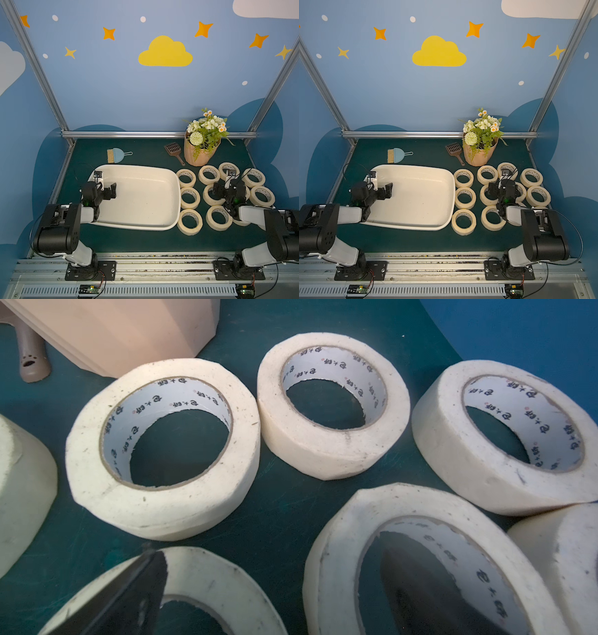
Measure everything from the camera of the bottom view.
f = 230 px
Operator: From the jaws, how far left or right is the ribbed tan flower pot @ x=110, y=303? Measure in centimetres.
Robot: I'd say 10cm left.
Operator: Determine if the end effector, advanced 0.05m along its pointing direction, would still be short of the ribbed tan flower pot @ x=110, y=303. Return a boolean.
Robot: true
